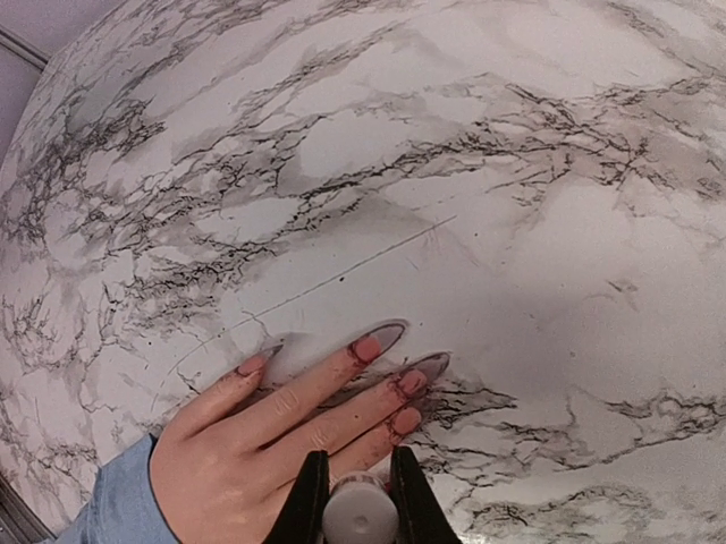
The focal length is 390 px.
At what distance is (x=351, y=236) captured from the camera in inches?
7.55

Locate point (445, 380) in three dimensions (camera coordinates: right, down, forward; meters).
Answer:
(0.039, 0.047, 0.159)

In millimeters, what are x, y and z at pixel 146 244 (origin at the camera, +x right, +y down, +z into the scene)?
(-146, -17, 251)

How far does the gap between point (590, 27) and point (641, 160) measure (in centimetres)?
9.2

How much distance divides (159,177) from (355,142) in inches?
6.26

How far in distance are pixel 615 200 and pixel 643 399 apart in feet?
0.289

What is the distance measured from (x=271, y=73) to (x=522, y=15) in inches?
6.72

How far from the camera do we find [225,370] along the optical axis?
0.658 ft

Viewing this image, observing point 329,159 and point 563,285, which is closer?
point 563,285

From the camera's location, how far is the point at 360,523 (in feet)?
0.203

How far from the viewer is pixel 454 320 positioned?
16.4 centimetres

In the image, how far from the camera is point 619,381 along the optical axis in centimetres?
13.0

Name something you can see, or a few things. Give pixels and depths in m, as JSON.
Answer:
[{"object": "small round pale brush cap", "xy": [360, 516], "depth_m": 0.064}, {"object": "nails", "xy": [365, 348], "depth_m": 0.161}]

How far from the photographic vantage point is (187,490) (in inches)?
6.01

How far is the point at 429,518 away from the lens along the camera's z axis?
6.1cm

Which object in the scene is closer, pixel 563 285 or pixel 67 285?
pixel 563 285

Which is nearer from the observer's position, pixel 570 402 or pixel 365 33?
pixel 570 402

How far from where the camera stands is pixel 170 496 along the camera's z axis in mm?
155
